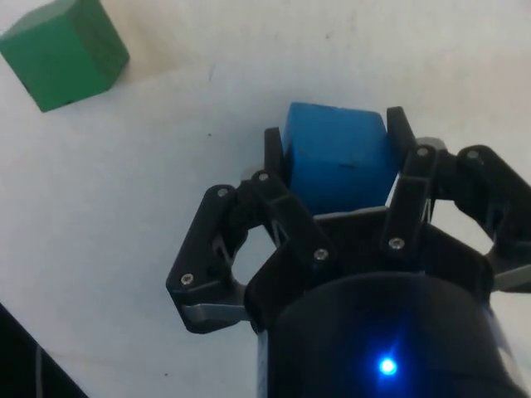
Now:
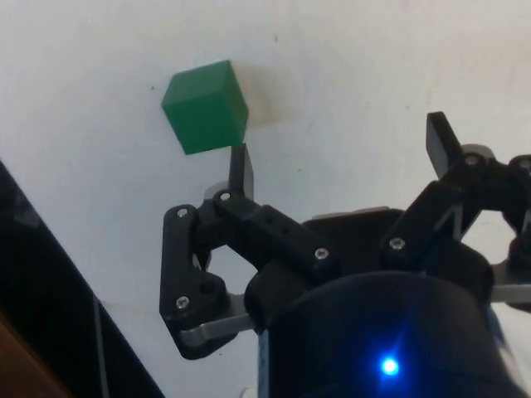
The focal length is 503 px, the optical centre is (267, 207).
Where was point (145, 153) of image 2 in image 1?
[18, 123]
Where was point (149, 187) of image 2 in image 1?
[33, 168]
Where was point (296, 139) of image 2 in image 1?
[197, 94]
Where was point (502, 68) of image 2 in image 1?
out of view
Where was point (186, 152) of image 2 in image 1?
[42, 109]
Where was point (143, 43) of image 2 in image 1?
out of view
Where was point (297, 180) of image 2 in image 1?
[208, 148]
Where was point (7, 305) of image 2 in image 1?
out of view
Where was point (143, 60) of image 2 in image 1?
out of view
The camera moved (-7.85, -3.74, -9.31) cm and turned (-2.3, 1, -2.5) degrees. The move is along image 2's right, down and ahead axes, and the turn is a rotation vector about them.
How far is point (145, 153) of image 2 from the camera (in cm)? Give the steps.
Match in image 1: (18, 123)
Lens distortion: small
Corrected for the turn = (18, 123) rotated by (2.3, -1, 2.5) degrees = (9, 90)
Parallax in x = 9 - 145 = -136 px
Pixels from centre = 9 - 267 = -258 px
Depth = (focal length * move right - pixels from centre * move ahead) / parallax = (503 * (-7.85) - (-258) * (-9.31)) / (-136) = (-3948.55 - 2401.98) / (-136) = -6350.53 / (-136) = 46.7 cm
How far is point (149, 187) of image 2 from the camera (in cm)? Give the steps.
Match in image 1: (33, 168)
Lens distortion: small
Corrected for the turn = (33, 168) rotated by (2.3, -1, 2.5) degrees = (24, 137)
Parallax in x = 24 - 149 = -125 px
Pixels from centre = 24 - 267 = -243 px
Depth = (focal length * move right - pixels from centre * move ahead) / parallax = (503 * (-7.85) - (-243) * (-9.31)) / (-125) = (-3948.55 - 2262.33) / (-125) = -6210.88 / (-125) = 49.7 cm
